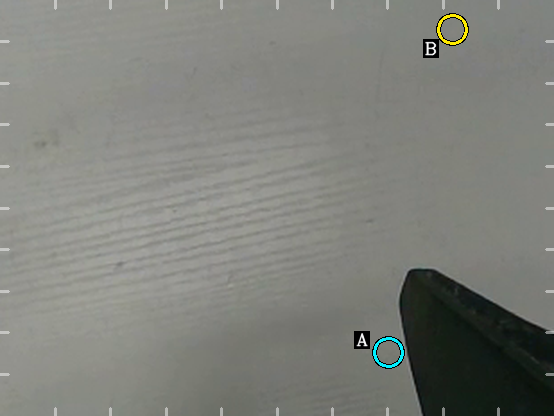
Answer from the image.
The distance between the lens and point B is 29.5 cm.
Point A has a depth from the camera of 28.1 cm.
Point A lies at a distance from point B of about 13.5 cm.
